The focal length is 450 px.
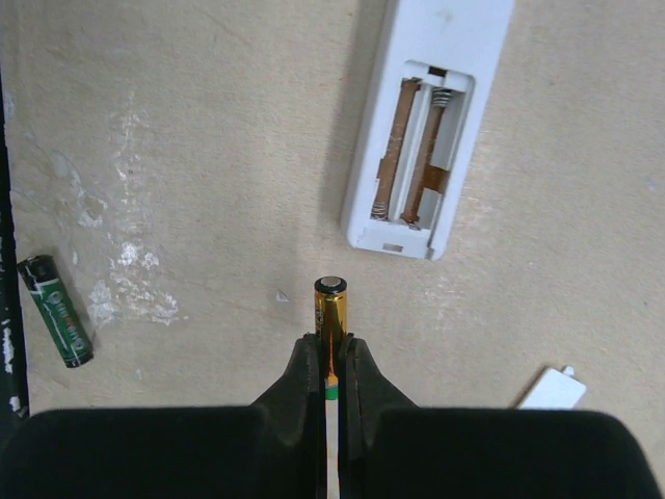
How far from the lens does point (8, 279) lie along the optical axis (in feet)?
0.541

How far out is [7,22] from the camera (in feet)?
0.465

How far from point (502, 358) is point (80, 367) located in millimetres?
176

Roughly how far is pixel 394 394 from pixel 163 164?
0.116 metres

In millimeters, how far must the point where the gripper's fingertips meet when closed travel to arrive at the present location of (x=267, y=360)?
50

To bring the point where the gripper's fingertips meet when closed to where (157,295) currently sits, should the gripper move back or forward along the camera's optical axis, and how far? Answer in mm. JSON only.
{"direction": "forward", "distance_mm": 26}

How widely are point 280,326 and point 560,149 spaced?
12.9 centimetres

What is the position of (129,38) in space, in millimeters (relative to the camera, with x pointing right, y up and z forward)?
(-65, 68, 146)

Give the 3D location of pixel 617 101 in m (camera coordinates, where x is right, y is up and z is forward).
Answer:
(0.107, 0.056, 0.166)

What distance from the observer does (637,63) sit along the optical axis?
0.163m

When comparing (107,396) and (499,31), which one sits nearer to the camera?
(499,31)

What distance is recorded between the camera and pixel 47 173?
0.156 meters

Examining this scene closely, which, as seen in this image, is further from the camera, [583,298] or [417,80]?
[583,298]

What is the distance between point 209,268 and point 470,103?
0.357 ft

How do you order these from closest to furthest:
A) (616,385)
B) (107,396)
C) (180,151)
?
(180,151) < (107,396) < (616,385)

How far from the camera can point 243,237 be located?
0.169 meters

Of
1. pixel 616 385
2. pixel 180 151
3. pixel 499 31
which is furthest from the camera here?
pixel 616 385

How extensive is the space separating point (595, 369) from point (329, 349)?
0.487 ft

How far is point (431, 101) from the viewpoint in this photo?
5.77 inches

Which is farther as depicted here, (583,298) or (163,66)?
(583,298)

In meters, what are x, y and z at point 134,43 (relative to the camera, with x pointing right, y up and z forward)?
(-0.064, 0.067, 0.147)

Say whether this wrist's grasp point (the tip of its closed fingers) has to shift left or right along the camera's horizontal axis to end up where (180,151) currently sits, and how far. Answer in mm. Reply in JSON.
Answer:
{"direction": "left", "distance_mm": 54}

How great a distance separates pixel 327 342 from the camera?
0.422ft

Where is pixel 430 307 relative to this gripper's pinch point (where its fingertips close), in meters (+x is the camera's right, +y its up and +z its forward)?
(0.040, 0.004, 0.038)

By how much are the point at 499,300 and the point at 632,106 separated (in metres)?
0.089

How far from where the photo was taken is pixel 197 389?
0.187 metres

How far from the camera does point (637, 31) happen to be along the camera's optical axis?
15.9 cm
